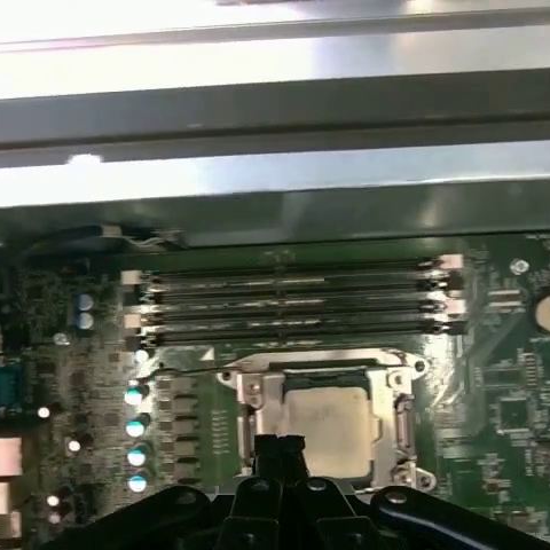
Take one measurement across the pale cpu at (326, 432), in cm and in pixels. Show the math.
Real size ≈ 4.4 cm
Endpoints: (279, 432), (372, 432)
Apparent size = 372 − 279 = 93 px
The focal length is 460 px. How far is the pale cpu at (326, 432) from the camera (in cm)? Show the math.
Distance = focal length × real size ÷ apparent size = 460 × 4.4 ÷ 93 = 21.8 cm
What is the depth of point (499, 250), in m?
0.222
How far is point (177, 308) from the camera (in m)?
0.223
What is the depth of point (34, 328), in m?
0.227
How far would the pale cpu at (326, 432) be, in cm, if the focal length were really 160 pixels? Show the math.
Distance = focal length × real size ÷ apparent size = 160 × 4.4 ÷ 93 = 7.6 cm
